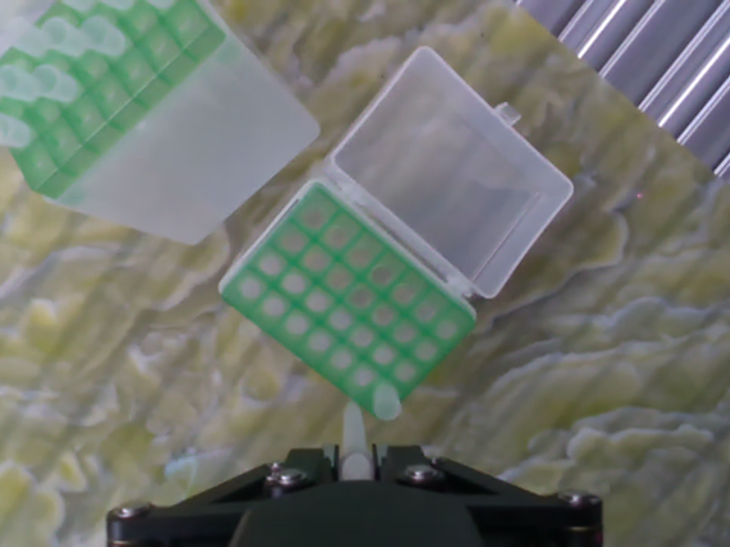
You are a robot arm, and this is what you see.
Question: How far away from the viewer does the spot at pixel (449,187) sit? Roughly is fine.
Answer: roughly 50 cm

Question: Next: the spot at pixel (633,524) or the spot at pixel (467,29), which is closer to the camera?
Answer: the spot at pixel (467,29)

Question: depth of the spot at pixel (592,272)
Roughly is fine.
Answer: roughly 53 cm

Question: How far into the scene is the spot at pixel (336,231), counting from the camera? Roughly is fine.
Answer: roughly 37 cm

